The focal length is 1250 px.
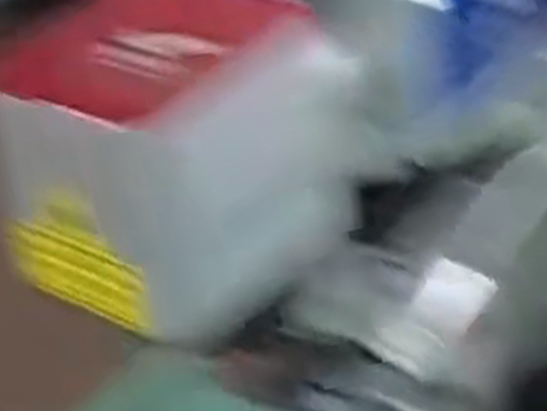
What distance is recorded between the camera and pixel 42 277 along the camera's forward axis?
0.540 metres

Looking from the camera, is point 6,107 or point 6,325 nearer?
point 6,107

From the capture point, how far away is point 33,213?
1.703 ft

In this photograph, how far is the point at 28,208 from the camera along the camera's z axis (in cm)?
52.2

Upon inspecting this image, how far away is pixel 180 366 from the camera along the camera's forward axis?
37.06 inches

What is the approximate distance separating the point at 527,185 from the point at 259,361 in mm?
343

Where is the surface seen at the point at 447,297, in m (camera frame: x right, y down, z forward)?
(0.085, 0.045, 0.621)

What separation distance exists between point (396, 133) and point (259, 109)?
190mm

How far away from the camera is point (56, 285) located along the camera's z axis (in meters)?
0.536

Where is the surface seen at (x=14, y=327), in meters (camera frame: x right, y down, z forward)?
(-0.459, 0.216, 2.203)

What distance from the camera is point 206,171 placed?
487 millimetres

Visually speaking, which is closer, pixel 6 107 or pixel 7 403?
pixel 6 107

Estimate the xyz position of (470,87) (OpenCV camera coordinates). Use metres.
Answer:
(0.107, -0.065, 0.688)

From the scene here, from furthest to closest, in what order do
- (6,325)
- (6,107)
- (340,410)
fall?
(6,325) > (340,410) > (6,107)

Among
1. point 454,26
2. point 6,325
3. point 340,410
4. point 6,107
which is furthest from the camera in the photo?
point 6,325

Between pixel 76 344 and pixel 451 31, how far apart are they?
1607mm

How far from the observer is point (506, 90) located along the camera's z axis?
0.708 m

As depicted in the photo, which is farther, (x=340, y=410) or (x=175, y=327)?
(x=340, y=410)

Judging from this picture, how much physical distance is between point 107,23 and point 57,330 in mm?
1731

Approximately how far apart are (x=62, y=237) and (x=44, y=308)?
5.683 feet

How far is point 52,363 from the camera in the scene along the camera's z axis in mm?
2237

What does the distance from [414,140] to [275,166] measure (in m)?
0.172

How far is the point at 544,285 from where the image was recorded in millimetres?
885
